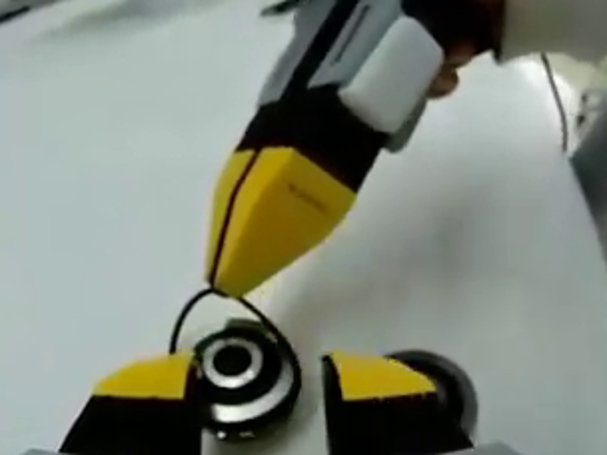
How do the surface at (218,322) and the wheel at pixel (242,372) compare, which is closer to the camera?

The wheel at pixel (242,372)

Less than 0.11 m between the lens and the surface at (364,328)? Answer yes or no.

No

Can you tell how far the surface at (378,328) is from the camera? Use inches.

About 6.5 in

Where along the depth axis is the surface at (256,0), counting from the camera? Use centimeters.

About 66.4 cm

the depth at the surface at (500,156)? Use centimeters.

About 25.7 cm

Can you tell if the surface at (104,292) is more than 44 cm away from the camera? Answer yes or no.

No

